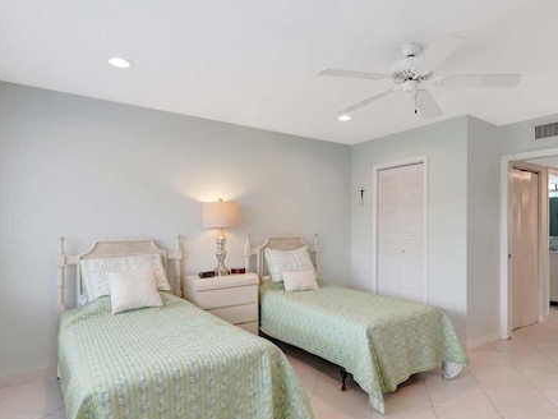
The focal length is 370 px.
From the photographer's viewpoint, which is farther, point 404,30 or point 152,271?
point 152,271

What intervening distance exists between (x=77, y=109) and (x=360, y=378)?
10.6ft

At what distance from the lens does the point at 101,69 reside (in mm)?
2880

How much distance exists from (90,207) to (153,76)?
1.31 m

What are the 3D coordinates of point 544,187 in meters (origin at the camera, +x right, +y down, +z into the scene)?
(3.42, -0.29, 4.36)

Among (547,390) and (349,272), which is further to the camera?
(349,272)

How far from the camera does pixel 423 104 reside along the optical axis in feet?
7.76

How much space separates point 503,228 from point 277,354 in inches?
118

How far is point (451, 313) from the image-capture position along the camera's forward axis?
3.51m

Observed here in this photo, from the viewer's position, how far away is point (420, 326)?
9.08 ft

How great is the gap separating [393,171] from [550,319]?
2.94 meters

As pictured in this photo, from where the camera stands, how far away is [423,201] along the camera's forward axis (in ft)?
12.8

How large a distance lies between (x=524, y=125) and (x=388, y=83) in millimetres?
1880

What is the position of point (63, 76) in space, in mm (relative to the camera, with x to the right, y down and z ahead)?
(-1591, -989, 3036)

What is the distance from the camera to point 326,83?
2.89 m

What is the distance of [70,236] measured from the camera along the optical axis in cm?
335

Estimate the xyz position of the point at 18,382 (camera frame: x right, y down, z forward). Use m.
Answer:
(-2.06, 1.40, 3.14)

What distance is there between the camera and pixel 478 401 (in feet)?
8.05

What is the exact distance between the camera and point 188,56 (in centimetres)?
258

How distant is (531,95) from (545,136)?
776 millimetres

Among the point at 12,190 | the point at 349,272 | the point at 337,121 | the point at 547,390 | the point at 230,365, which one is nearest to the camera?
the point at 230,365

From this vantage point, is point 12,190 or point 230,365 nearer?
point 230,365

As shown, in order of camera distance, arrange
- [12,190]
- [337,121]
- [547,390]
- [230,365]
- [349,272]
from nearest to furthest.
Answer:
[230,365]
[547,390]
[12,190]
[337,121]
[349,272]
